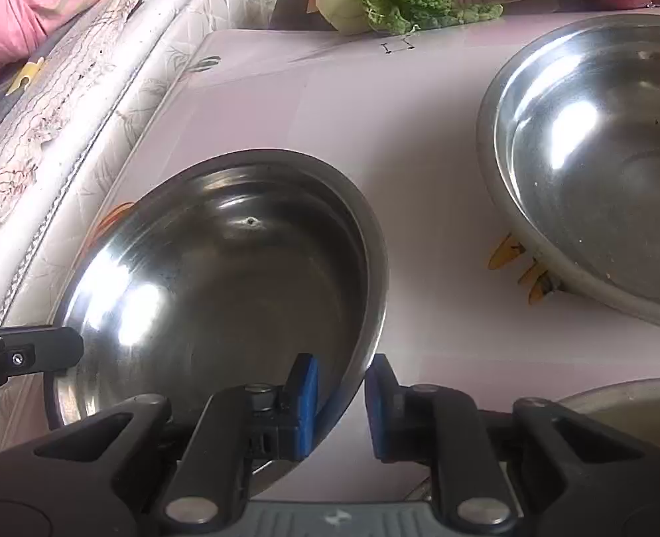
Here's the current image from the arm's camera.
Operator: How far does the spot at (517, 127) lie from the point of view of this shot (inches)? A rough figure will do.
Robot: Roughly 7in.
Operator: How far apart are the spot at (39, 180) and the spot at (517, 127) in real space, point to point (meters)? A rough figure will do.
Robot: Roughly 0.39m.
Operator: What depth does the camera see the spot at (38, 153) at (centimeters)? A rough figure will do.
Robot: Roughly 38cm.
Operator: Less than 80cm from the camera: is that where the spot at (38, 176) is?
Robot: Yes.
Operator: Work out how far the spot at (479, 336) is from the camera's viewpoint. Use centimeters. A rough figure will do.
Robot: Roughly 19cm.
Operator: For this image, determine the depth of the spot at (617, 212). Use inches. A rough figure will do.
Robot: Roughly 7in.
